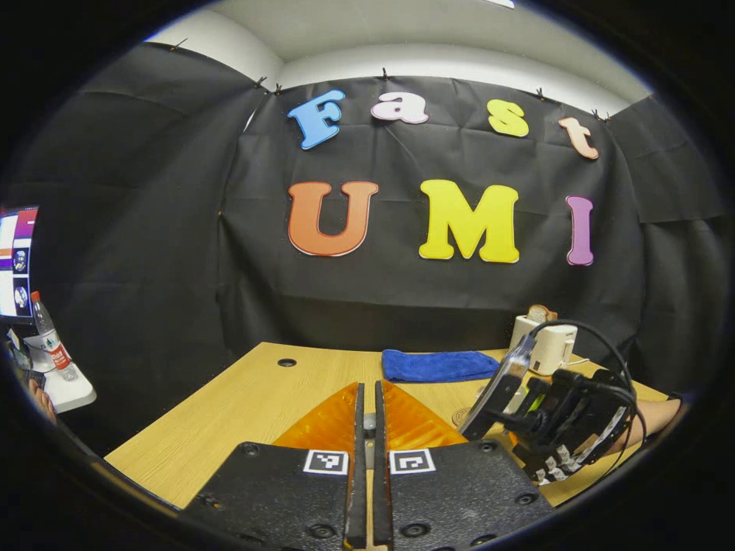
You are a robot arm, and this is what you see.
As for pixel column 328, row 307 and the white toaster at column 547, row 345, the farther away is pixel column 328, row 307.
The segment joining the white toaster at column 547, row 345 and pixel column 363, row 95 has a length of 125.1cm.
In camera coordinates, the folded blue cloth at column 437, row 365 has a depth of 60.9cm.
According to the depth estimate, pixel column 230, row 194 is 79.5cm from the camera.
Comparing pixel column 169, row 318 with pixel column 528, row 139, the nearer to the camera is pixel column 169, row 318.
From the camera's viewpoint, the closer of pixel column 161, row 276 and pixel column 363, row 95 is pixel column 161, row 276.
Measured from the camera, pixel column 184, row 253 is 65.0cm away.
